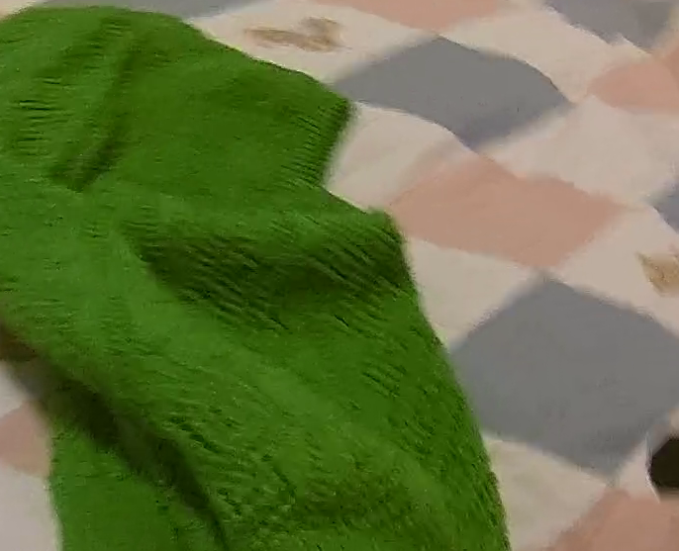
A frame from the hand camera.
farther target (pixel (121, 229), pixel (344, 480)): pixel (121, 229)
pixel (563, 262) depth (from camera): 0.460 m
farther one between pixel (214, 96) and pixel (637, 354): pixel (214, 96)
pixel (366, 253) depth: 0.413 m
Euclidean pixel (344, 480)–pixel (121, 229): 0.177 m
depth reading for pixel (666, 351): 0.432 m
